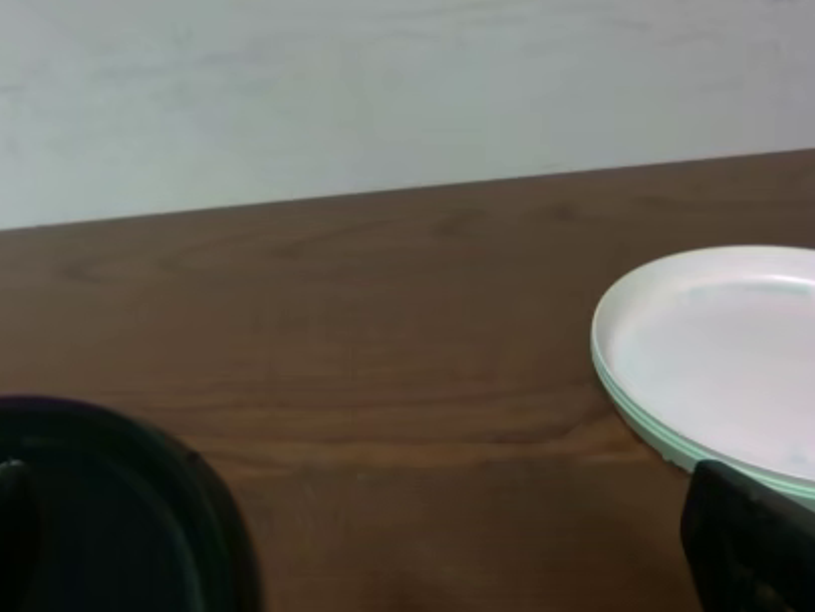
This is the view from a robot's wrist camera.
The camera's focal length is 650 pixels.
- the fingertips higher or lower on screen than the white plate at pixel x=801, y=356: lower
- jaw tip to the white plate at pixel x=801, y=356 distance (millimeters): 324
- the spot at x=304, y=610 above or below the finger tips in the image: below
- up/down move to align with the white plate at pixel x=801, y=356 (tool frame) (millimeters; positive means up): -99
